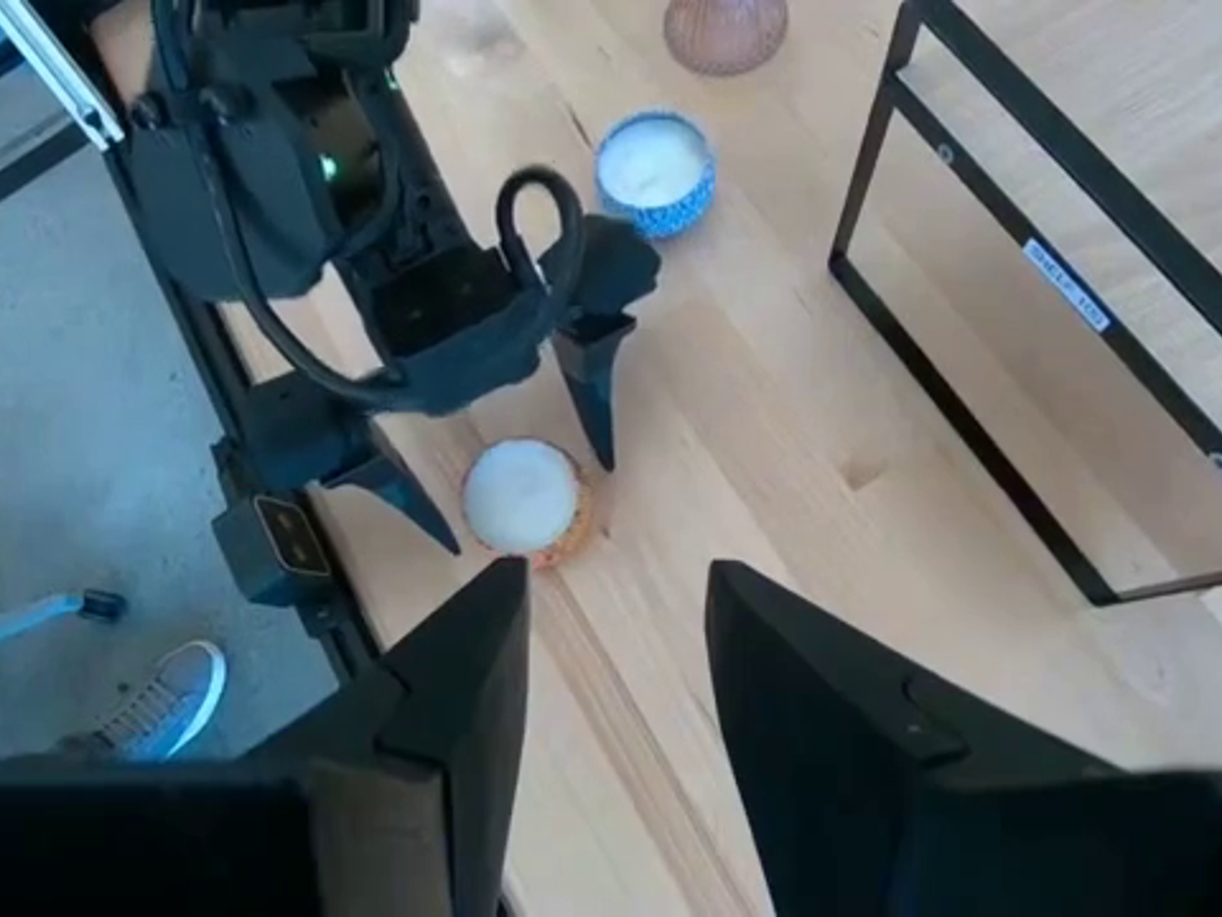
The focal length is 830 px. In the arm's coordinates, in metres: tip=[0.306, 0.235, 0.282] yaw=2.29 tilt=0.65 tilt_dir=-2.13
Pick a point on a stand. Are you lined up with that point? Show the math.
Stand: at (1116, 332)
Where the gripper would land, going straight down: (709, 658)
Error right in the image ≈ 0.133 m
Error up in the image ≈ 0.095 m
Image right, in the arm's axes = (cos(yaw), sin(yaw)) = (cos(2.29), sin(2.29)) = (-0.659, 0.752)
Image up, in the arm's axes = (-sin(yaw), cos(yaw)) = (-0.752, -0.659)
Move = error right * image right + error up * image up = 0.133 * (-0.659, 0.752) + 0.095 * (-0.752, -0.659) = (-0.159, 0.037) m
Target = tip + move = (0.306, 0.235) + (-0.159, 0.037) = (0.147, 0.272) m
Distance to move = sqrt((-0.159)^2 + 0.037^2) = 0.163 m
Lined up (within 0.02 m)? 0.163 >= 0.02, so no
